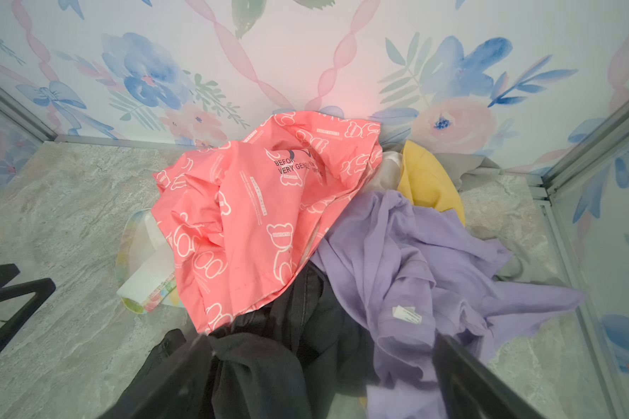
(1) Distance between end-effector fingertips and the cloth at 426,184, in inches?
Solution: 13.4
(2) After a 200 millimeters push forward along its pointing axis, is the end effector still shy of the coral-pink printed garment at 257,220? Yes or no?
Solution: no
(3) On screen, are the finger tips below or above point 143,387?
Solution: above
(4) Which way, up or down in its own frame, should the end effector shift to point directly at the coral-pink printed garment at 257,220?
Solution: down
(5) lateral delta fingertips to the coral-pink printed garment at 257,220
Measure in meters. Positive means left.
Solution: 0.065
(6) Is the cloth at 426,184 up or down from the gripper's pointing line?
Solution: down
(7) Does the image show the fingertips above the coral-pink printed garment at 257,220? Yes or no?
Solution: no
